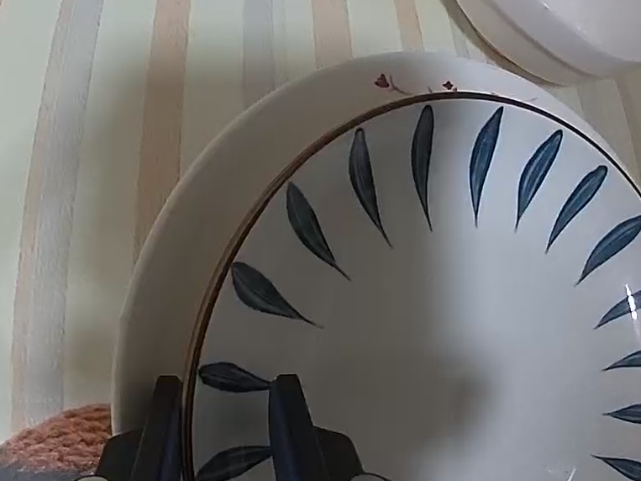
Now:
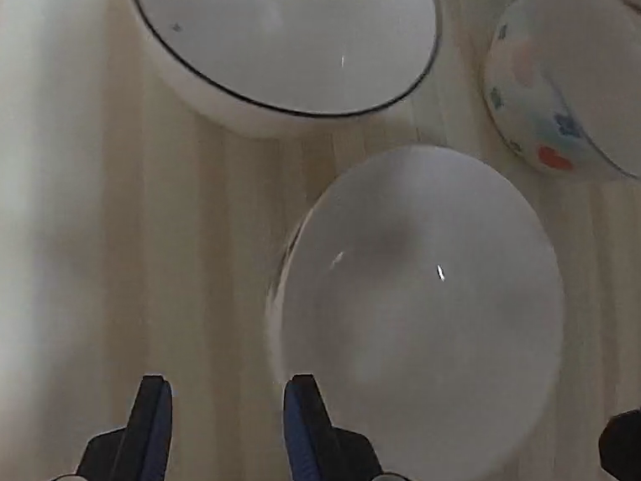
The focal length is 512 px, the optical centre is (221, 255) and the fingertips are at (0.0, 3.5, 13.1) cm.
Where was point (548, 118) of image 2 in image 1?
out of view
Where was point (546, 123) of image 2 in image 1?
out of view
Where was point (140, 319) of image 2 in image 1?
[339, 0]
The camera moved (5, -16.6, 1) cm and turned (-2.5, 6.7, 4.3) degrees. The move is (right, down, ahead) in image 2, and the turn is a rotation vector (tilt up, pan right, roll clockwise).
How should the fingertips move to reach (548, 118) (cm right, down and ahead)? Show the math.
Match in image 1: out of view, so can't triangulate
Estimated depth ~ 20.4 cm
Right of the camera ~ 15.8 cm
Down from the camera ~ -6.6 cm
From the fingertips = (right, down, depth) - fingertips = (15.8, -6.6, 20.4) - (0.0, 3.5, 13.1) = (15.8, -10.1, 7.3) cm
Between the fingers? no
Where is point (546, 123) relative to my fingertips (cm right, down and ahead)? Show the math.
Match in image 1: out of view, so can't triangulate
Estimated depth ~ 20.6 cm
Right of the camera ~ 15.8 cm
Down from the camera ~ -6.4 cm
From the fingertips = (right, down, depth) - fingertips = (15.8, -6.4, 20.6) - (0.0, 3.5, 13.1) = (15.8, -9.9, 7.5) cm
Between the fingers? no
